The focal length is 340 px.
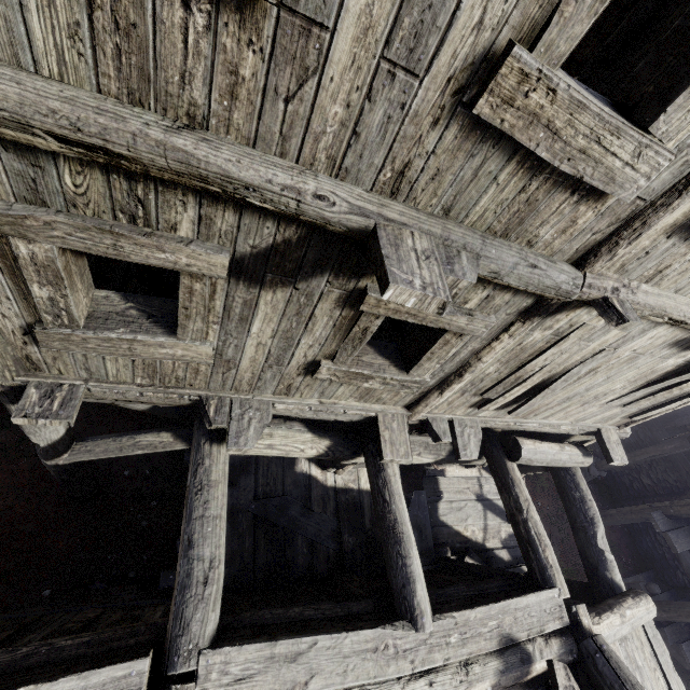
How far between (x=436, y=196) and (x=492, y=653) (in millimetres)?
4652

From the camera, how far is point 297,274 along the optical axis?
2635 millimetres

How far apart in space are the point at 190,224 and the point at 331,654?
12.5ft

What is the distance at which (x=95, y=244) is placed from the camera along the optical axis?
216 centimetres

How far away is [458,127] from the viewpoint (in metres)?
1.89

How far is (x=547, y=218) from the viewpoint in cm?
246

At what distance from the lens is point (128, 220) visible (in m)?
2.14

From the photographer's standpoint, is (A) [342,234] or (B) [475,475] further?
(B) [475,475]

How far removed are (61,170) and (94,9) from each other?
2.66ft

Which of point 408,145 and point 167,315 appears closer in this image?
point 408,145

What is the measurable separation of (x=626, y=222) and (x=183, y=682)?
481 centimetres

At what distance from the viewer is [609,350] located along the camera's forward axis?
154 inches

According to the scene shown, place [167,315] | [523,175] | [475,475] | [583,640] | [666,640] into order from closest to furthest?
[523,175] → [167,315] → [583,640] → [475,475] → [666,640]

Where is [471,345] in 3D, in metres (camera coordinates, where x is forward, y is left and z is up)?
(3.66, -1.35, -0.01)

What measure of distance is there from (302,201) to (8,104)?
132 centimetres

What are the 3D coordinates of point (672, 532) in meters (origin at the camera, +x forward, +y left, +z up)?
(9.06, -8.60, -4.91)

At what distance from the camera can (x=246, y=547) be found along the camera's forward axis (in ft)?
19.1

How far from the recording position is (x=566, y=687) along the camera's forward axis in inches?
138

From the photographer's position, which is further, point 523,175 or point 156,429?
point 156,429

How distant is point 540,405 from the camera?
5.21m

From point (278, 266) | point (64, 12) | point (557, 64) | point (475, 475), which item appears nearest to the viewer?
point (64, 12)

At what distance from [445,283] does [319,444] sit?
351 cm

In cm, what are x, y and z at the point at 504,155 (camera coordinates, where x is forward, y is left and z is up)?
(205, -95, 112)
